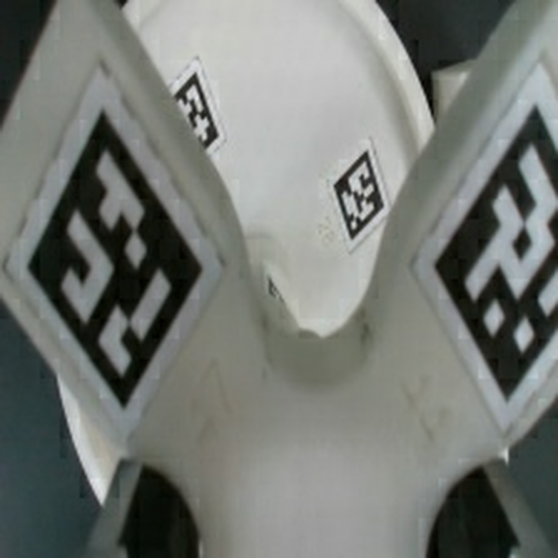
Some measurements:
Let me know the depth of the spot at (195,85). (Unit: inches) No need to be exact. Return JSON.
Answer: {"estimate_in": 8}
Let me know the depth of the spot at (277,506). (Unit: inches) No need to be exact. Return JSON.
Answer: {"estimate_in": 3}
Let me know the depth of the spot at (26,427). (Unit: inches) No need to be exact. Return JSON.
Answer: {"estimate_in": 9}
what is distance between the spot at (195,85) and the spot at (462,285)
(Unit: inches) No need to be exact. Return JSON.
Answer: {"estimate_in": 6}
